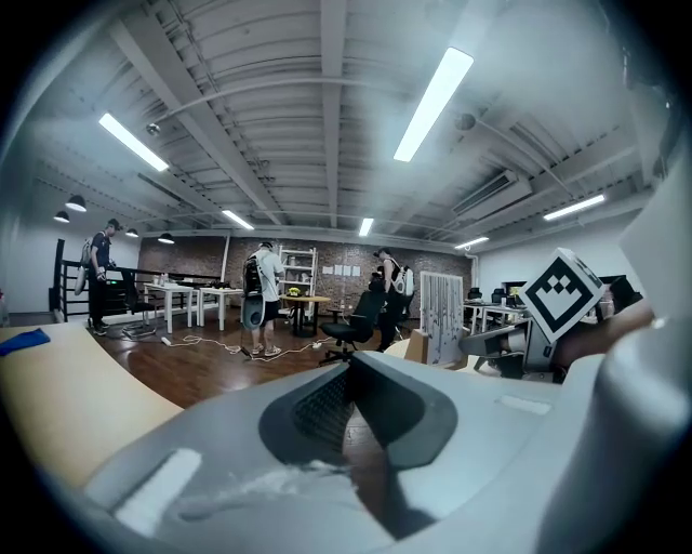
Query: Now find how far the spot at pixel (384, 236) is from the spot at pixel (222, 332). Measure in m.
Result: 4.54
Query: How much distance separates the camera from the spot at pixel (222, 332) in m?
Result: 2.35
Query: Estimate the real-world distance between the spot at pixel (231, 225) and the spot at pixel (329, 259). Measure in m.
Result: 3.22
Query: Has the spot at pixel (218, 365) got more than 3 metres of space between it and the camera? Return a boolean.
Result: false
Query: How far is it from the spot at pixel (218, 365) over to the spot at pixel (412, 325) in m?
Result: 4.34
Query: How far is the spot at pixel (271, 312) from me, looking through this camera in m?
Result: 1.96
